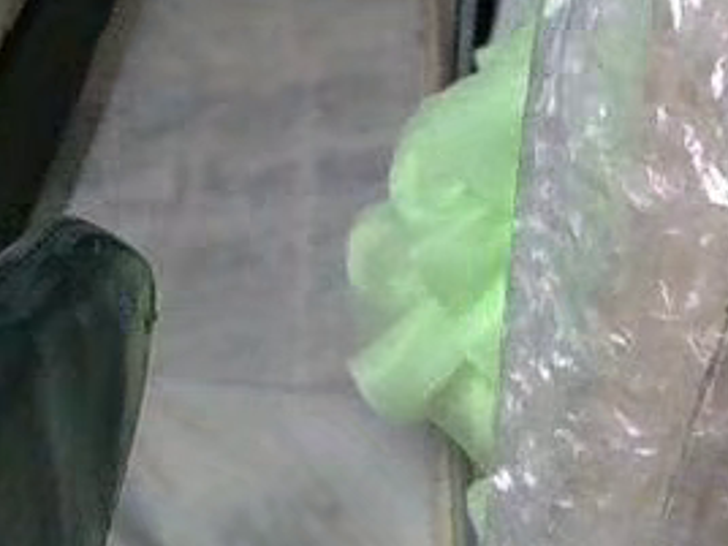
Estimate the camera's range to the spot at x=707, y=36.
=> 8.6 centimetres
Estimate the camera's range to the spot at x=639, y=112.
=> 9.5 centimetres
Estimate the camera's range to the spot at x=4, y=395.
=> 6.9 centimetres
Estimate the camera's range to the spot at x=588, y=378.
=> 11.3 centimetres
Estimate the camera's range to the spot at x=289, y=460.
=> 103.2 centimetres
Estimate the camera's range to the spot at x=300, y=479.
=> 101.9 centimetres
